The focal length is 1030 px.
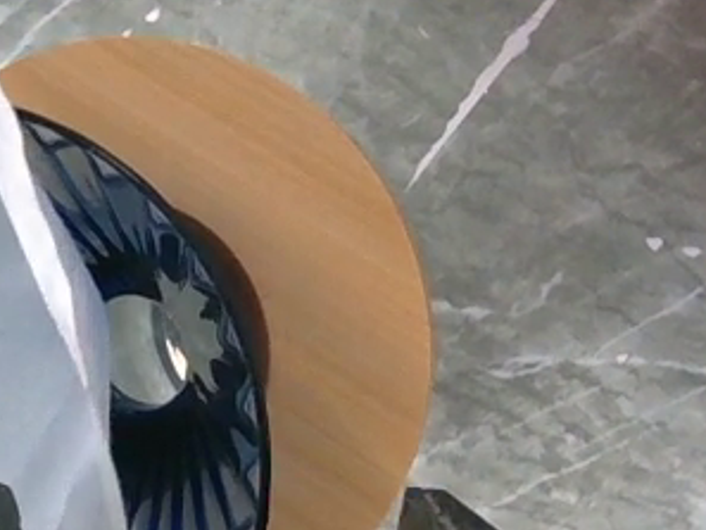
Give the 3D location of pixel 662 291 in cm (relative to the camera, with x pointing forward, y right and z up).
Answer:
(32.1, 9.2, -0.9)

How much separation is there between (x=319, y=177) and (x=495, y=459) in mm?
165

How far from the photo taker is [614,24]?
322 mm

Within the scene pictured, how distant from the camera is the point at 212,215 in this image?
19.5 cm

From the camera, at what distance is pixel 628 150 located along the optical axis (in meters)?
0.322

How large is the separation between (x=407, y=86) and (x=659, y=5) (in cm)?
7.6

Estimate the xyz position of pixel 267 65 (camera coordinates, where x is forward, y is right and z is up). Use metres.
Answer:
(0.339, -0.028, 0.063)

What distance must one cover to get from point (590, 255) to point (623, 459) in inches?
2.50

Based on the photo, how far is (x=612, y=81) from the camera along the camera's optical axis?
322 millimetres

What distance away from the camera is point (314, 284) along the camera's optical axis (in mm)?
192

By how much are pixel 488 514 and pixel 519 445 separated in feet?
0.080

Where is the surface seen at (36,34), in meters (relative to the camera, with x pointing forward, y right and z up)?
(0.350, -0.108, 0.078)

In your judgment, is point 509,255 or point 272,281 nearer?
point 272,281

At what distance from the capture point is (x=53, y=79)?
0.656 ft

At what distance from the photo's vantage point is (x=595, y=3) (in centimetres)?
32.3

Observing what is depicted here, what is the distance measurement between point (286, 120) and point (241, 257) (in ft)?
0.087

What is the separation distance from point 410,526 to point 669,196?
215mm

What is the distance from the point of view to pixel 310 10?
336mm

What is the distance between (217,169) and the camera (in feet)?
0.638
